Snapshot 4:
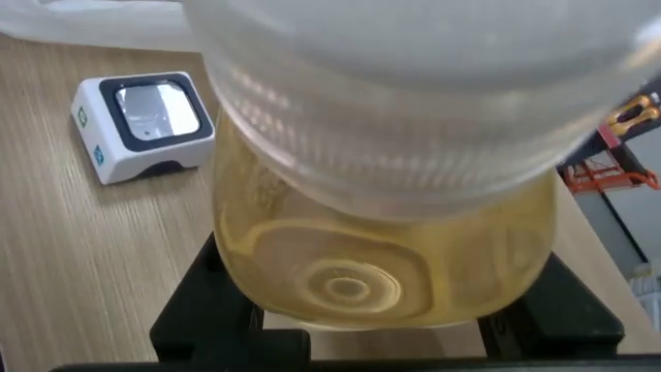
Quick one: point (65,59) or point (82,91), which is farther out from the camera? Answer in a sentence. Point (65,59) is more distant.
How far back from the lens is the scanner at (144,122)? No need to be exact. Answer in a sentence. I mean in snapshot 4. That's 33 cm.
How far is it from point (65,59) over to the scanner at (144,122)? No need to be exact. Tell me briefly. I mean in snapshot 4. Around 14 cm.
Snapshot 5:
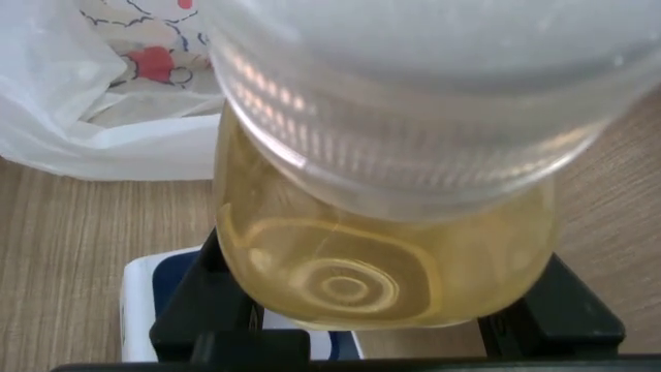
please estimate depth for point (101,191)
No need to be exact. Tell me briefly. Roughly 23 cm.
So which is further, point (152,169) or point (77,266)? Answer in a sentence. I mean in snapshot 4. Point (152,169) is further.
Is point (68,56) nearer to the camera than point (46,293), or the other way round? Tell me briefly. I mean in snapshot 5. Closer: point (46,293)
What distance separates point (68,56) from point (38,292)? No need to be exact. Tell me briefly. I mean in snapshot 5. About 16 cm.
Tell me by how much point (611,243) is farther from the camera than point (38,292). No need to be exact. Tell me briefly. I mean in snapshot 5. Looks like 11 cm.
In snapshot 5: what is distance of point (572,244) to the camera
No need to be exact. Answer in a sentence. The depth is 31 cm.
